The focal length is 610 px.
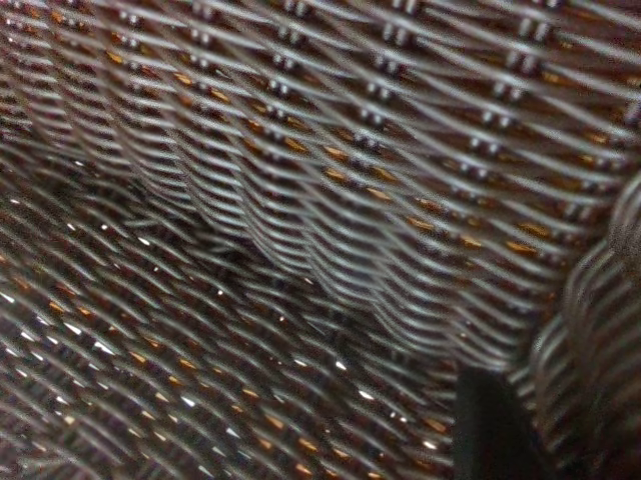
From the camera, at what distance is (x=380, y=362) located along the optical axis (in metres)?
0.19

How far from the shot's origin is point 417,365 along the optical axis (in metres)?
0.19
